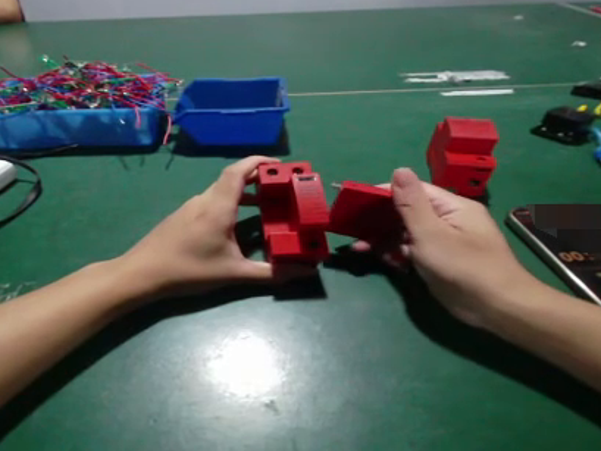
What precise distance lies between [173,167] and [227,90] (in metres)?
0.155

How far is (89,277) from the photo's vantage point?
0.261 metres

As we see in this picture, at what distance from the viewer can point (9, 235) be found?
34.3cm

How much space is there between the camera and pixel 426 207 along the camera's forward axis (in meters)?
0.294

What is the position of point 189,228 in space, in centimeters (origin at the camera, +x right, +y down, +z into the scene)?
(-7.2, 0.3, 28.7)

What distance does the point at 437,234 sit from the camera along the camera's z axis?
11.01 inches

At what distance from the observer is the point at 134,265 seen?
0.270 metres

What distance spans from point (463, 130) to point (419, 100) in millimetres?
246

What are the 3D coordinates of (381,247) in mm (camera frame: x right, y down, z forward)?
(54, 19, 329)

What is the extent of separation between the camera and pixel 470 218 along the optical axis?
28.9 centimetres

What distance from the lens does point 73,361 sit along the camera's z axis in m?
0.248

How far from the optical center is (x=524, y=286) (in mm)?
264

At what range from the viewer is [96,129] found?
1.478 ft

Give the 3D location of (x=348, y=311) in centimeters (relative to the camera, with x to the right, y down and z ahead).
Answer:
(2.9, 7.4, 31.4)
